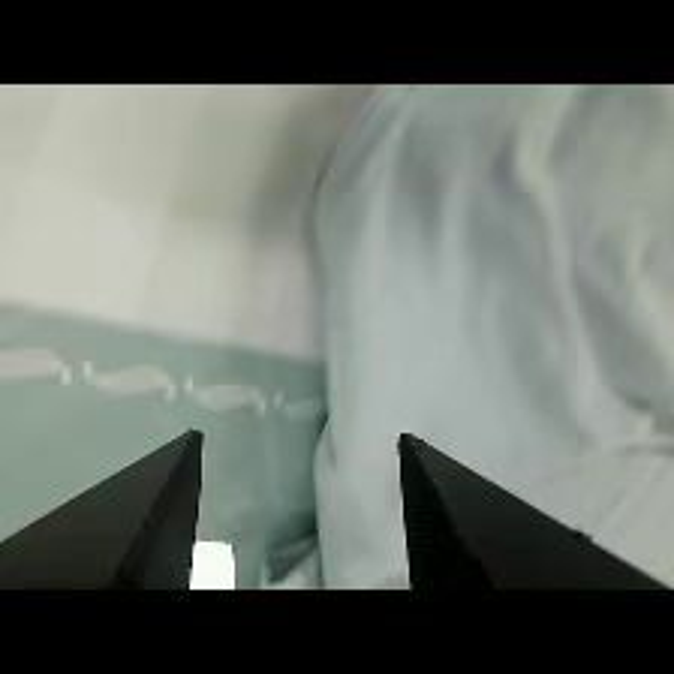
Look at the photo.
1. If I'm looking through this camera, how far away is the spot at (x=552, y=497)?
37 cm
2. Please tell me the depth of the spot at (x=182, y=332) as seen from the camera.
24 cm
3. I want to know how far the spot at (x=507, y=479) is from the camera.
35 cm
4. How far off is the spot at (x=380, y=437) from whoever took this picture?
30 cm
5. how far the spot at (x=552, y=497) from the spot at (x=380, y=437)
13 cm
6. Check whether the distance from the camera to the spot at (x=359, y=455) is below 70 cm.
Yes
